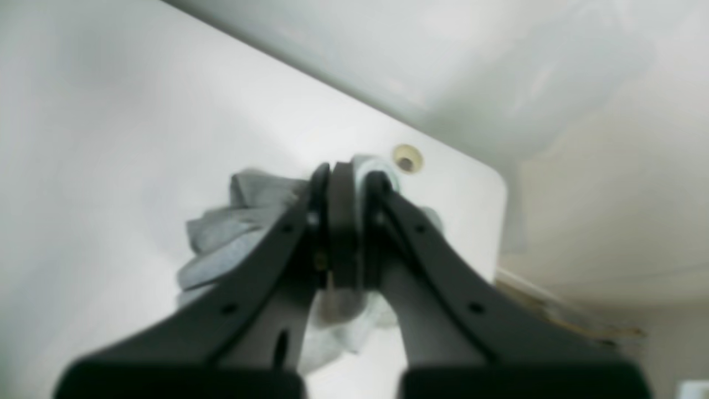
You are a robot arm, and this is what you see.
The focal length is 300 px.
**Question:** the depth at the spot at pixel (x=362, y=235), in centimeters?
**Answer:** Somewhere near 9.6 centimeters.

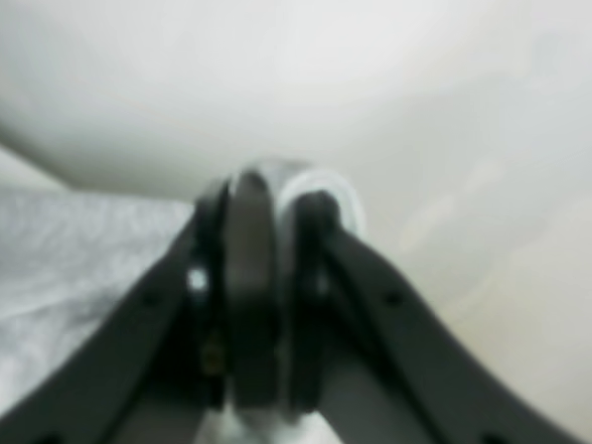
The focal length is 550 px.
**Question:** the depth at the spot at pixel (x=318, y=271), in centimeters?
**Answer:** Somewhere near 9.5 centimeters.

